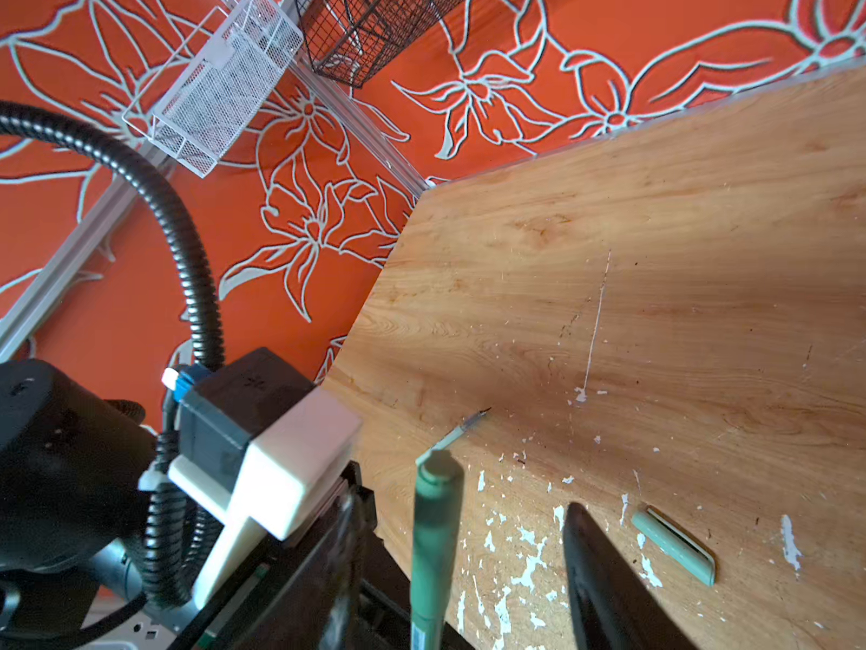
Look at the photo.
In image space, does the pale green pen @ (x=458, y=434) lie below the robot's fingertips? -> no
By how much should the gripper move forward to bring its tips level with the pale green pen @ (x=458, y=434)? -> 0.273 m
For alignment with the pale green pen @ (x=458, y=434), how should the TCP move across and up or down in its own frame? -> left by 0.003 m; down by 0.234 m
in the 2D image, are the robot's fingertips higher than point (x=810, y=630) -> yes
